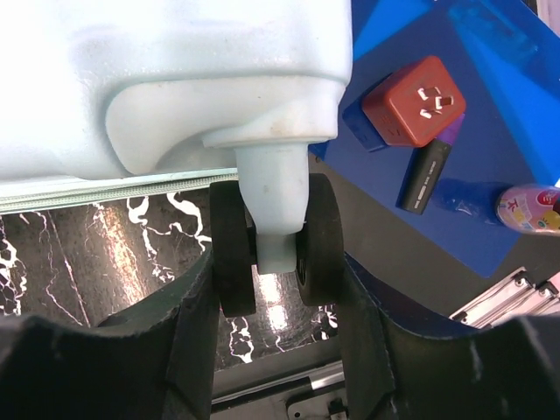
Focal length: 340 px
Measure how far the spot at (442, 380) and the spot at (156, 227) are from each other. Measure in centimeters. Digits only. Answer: 31.0
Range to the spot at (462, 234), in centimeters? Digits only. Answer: 35.9
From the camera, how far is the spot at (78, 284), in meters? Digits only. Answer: 0.322
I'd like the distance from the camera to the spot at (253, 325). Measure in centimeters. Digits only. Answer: 35.3
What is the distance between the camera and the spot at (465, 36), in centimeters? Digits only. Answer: 33.3
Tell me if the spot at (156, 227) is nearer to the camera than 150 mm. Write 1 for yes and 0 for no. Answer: 0
